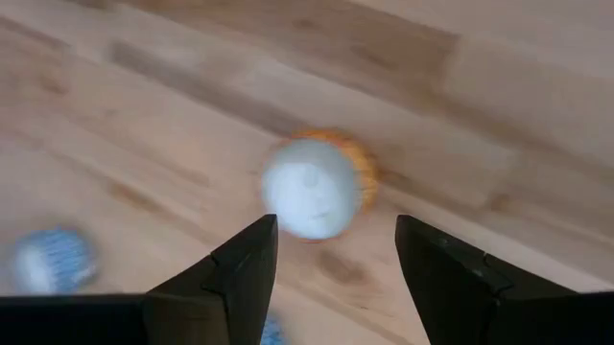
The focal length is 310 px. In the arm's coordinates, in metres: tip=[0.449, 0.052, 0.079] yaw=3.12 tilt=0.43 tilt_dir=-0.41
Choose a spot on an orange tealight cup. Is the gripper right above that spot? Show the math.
Orange tealight cup: at (321, 186)
Going straight down, the gripper lands at: (384, 179)
Gap right in the image ≈ -0.026 m
Gap up in the image ≈ 0.000 m
Image right, in the arm's axes = (cos(yaw), sin(yaw)) = (cos(3.12), sin(3.12)) = (-1.000, 0.022)
Image up, in the arm's axes = (-sin(yaw), cos(yaw)) = (-0.022, -1.000)
Move = gap right × image right + gap up × image up = -0.026 × (-1.000, 0.022) + 0.000 × (-0.022, -1.000) = (0.026, -0.001) m
New position = tip + move = (0.449, 0.052) + (0.026, -0.001) = (0.475, 0.051) m
Distance to move = √(0.026² + (-0.001)²) = 0.026 m
Lined up (within 0.02 m)? 0.026 ≥ 0.02, so no
